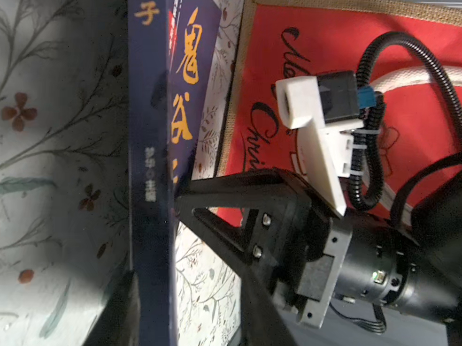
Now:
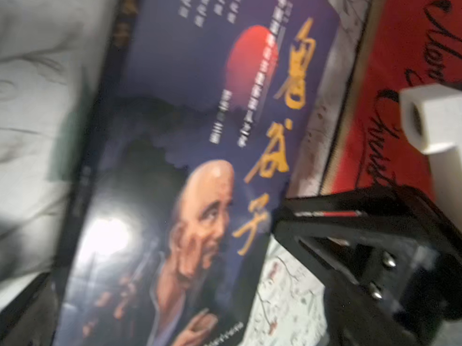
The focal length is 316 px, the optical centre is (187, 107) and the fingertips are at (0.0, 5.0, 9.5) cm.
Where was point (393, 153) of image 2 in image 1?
[266, 156]
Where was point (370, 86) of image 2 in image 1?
[245, 95]
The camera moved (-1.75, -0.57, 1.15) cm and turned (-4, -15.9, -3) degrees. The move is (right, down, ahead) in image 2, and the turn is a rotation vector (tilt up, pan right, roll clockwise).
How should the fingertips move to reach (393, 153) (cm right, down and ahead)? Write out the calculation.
In image 1: (266, 156)
Lens distortion: small
Without the rotation = (266, 156) rotated by (4, 15.9, 3) degrees = (365, 145)
Parallax in x = 365 - 393 = -28 px
Pixels from centre = 365 - 187 = 178 px
Depth = (focal length × move right - pixels from centre × move ahead) / parallax = (316 × (-1.75) - 178 × 1.15) / (-28) = (-553 - 204.7) / (-28) = -757.7 / (-28) = 27.1 cm
Right of the camera ≈ 17.7 cm
Down from the camera ≈ 3.7 cm
From the fingertips = (right, down, depth) - fingertips = (17.7, 3.7, 27.1) - (0.0, 5.0, 9.5) = (17.7, -1.3, 17.6) cm
Would the fingertips close on that exact spot? no
